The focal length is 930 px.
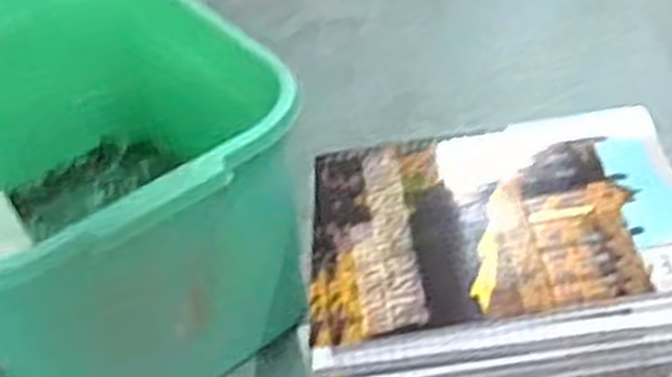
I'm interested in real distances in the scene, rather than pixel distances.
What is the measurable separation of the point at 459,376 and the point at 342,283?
0.256ft

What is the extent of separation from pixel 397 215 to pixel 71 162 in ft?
1.363

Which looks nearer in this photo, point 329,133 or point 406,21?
point 329,133

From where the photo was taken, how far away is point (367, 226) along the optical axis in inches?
20.05

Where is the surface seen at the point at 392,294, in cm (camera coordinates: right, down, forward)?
(2.9, 5.3, 46.7)

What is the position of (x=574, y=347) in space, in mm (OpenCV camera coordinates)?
(114, 76, 437)

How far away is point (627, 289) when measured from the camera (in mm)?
447

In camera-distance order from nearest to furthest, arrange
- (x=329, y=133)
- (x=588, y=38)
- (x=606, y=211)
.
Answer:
(x=606, y=211)
(x=329, y=133)
(x=588, y=38)

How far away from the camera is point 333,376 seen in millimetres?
443

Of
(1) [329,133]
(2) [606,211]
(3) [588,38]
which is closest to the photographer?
(2) [606,211]

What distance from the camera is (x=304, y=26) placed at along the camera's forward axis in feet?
3.269

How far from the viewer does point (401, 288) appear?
1.539 ft

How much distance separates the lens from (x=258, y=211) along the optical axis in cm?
62.4

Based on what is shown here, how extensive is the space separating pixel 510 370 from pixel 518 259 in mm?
62

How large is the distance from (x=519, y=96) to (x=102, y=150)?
1.261ft

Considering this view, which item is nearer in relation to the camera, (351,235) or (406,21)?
(351,235)

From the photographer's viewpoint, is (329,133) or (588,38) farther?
(588,38)

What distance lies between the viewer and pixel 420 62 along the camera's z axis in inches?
36.04

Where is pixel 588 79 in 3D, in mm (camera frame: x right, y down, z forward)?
(240, -104, 875)

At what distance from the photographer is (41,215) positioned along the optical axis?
0.796 meters

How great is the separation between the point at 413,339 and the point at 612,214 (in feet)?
0.430

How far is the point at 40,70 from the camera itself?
31.06 inches

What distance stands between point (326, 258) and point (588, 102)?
0.442 m
